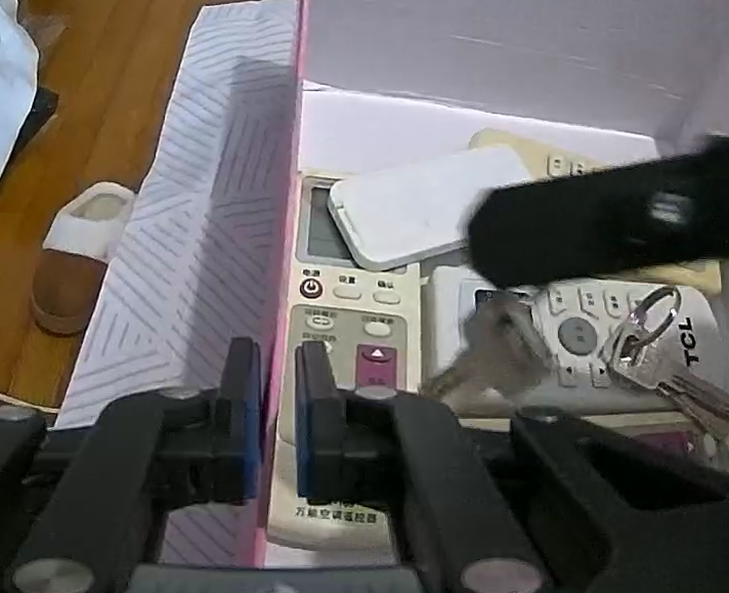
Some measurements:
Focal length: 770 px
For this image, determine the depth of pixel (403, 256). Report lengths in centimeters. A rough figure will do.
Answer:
28cm.
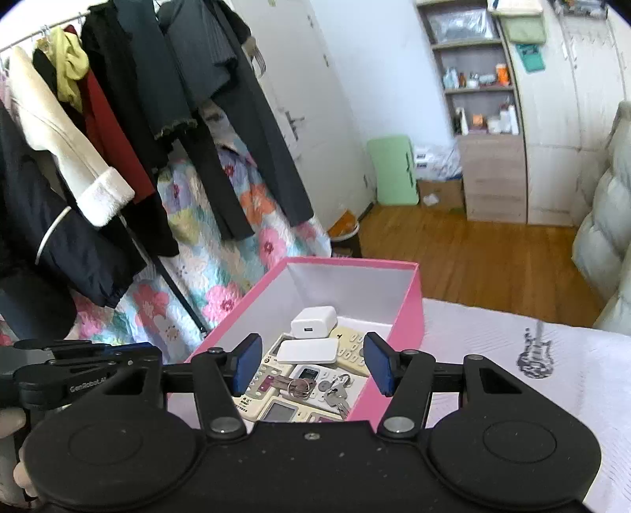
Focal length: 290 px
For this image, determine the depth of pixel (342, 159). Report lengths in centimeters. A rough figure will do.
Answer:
212cm.
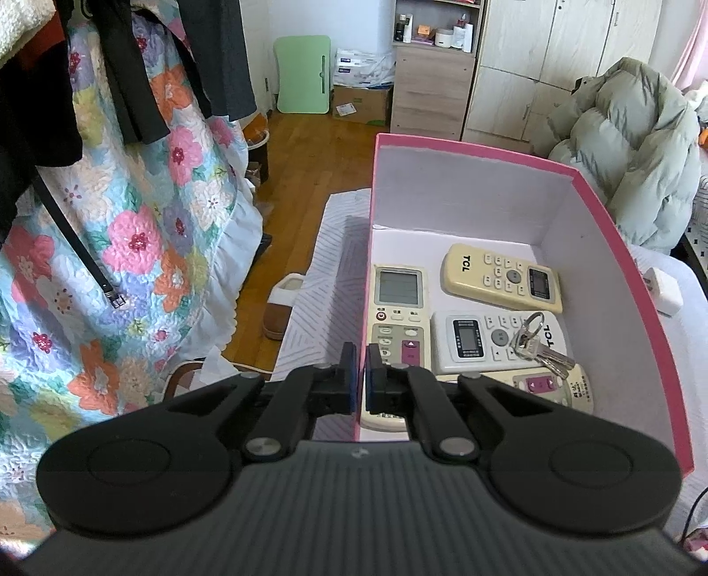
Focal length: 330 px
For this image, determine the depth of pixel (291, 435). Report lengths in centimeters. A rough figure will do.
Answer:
6cm.
